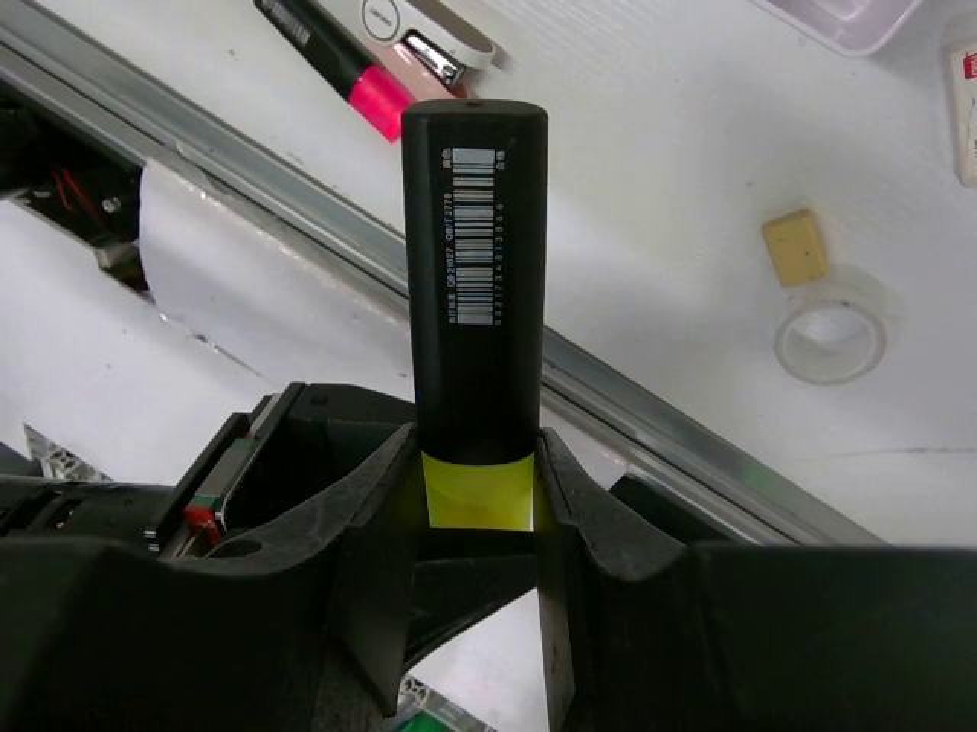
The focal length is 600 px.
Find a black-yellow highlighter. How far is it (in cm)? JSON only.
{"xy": [473, 153], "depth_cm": 9.6}
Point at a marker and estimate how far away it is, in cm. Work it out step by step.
Location: (324, 44)
Edges: (320, 75), (354, 41)
Size in pixels = √((354 − 320)² + (75 − 41)²) = 48 px
Real size ≈ 2.6 cm
Depth = focal length × real size ÷ size in pixels = 600 × 2.6 ÷ 48 = 32.5 cm
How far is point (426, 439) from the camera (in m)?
0.126
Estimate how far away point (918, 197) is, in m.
0.266
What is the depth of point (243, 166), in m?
0.402
